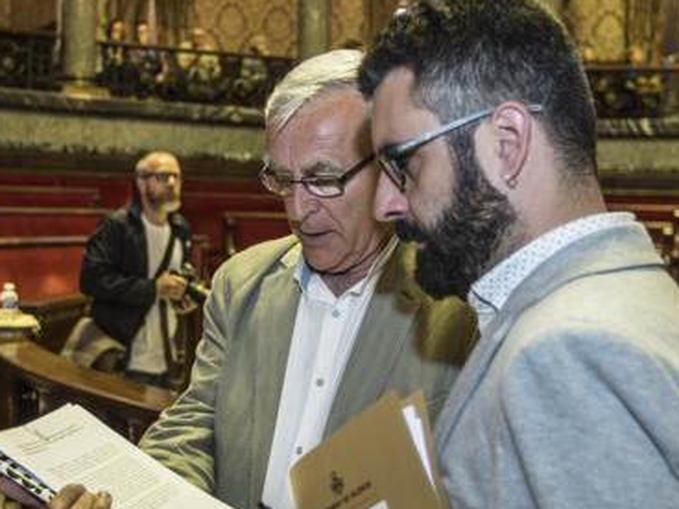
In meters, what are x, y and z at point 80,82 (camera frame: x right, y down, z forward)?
(-2.91, -1.94, 11.08)

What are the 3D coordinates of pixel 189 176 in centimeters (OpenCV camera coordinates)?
(-180, -94, 1183)

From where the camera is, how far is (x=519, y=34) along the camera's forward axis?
1.13 metres

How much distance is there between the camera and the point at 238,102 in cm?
1244

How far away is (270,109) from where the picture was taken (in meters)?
1.87

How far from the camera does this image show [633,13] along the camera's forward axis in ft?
54.1

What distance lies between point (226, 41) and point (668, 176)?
831 cm

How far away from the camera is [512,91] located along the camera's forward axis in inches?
44.0

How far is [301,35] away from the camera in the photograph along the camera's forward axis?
496 inches

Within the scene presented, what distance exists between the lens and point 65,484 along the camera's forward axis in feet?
4.82

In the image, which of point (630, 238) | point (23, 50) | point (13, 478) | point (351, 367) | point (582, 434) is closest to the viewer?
point (582, 434)

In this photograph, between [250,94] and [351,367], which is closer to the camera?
[351,367]

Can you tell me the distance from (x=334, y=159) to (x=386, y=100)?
594mm

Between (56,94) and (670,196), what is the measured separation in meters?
7.24

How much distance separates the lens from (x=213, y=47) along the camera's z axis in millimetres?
16983

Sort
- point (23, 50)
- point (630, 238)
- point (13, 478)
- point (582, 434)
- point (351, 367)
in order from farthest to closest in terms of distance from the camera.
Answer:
point (23, 50)
point (351, 367)
point (13, 478)
point (630, 238)
point (582, 434)

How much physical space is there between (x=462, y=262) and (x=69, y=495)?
69 cm

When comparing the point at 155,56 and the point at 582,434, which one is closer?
the point at 582,434

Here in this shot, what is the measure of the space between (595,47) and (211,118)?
7760 millimetres

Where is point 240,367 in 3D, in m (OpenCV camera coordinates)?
(-0.19, 0.22, 1.87)

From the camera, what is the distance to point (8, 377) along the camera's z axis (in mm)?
3027

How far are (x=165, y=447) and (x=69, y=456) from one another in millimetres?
307

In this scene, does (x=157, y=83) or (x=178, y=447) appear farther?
(x=157, y=83)
